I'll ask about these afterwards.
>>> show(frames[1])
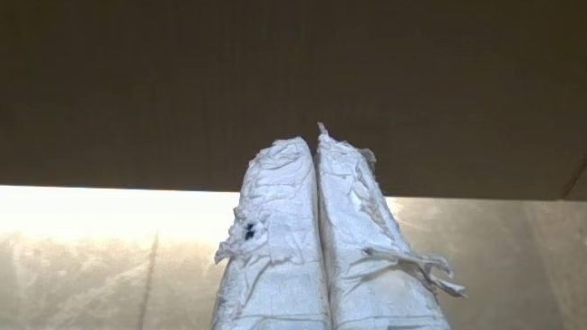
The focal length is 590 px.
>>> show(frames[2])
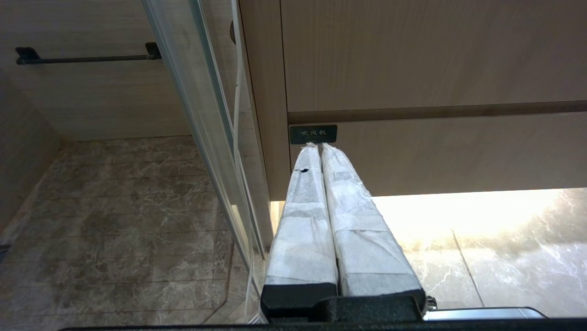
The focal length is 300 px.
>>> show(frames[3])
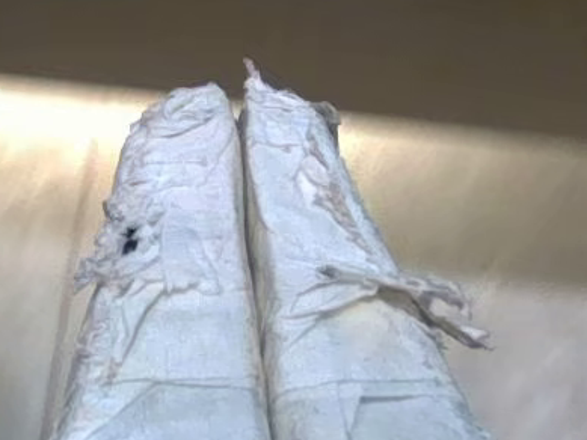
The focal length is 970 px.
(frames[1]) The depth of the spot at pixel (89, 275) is 822 mm.
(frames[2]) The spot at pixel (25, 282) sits 837 mm from the camera.
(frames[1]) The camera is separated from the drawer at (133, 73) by 535 mm.
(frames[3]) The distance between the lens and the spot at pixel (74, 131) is 1127 mm.
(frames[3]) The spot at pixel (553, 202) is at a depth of 1169 mm.
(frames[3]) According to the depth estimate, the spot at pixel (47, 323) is 1047 mm from the camera.
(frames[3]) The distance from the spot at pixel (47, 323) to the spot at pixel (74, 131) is 234 mm.
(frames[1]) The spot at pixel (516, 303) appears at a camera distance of 839 mm.
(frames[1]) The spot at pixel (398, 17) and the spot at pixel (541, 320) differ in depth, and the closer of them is the spot at pixel (398, 17).
